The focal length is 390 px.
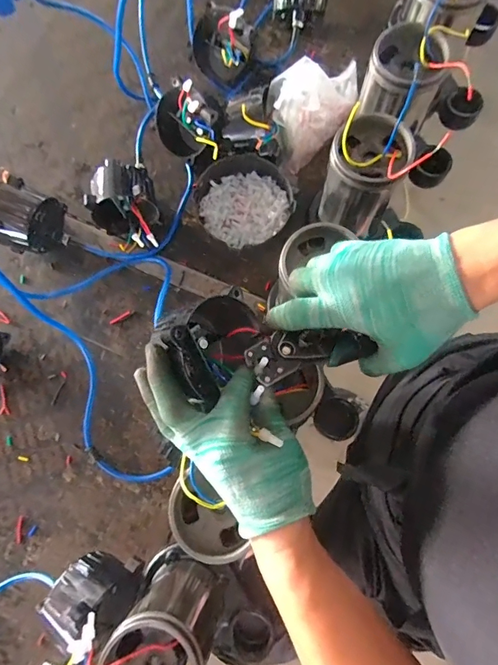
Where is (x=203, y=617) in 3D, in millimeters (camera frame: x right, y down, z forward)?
(-55, 345, 472)

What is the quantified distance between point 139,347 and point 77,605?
0.32 m

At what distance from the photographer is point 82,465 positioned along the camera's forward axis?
0.55 m

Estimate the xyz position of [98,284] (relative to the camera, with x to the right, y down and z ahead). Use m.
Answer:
(-0.234, -0.075, 0.604)

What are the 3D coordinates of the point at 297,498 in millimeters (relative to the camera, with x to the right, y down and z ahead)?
(37, 124, 293)

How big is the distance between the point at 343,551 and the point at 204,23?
0.80 m

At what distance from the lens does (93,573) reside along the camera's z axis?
1.360ft

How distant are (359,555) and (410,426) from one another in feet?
0.68

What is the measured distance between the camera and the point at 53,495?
0.55 metres

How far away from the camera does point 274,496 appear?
28.8 centimetres

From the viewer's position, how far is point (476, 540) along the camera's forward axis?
0.823ft

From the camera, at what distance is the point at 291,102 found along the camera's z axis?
0.59 m

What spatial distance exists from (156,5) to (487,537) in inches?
36.36

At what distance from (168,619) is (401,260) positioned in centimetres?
37.0

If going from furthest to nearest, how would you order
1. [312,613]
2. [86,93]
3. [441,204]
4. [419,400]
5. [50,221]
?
[441,204] → [86,93] → [50,221] → [419,400] → [312,613]

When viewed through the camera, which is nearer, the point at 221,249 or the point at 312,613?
the point at 312,613

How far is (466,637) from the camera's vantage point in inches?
9.17

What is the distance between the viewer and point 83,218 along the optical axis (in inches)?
24.75

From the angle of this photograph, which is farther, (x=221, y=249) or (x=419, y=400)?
(x=221, y=249)

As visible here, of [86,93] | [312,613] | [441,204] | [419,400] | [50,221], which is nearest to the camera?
[312,613]

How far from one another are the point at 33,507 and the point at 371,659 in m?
0.47

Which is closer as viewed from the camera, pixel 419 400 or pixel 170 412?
pixel 170 412

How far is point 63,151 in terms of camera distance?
65.6 cm
